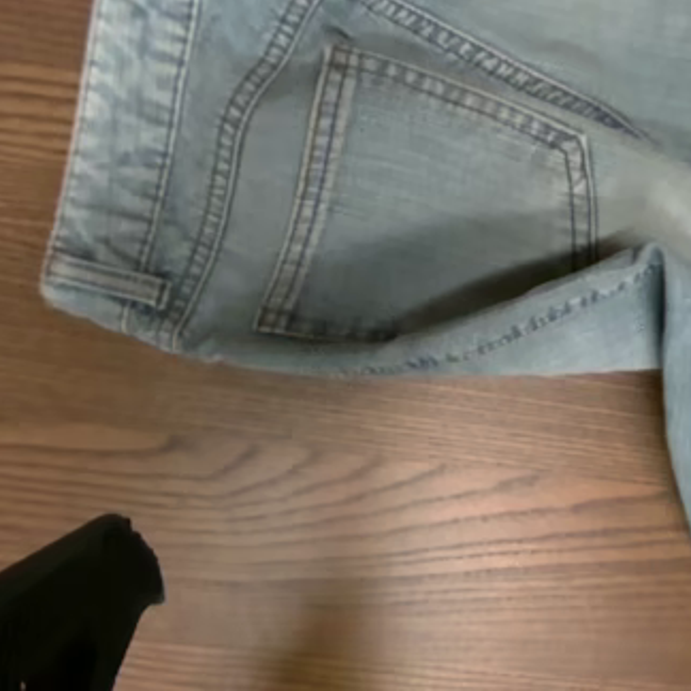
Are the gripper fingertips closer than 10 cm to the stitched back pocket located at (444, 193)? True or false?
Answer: False.
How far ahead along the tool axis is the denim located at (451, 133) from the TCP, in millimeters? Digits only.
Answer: 238
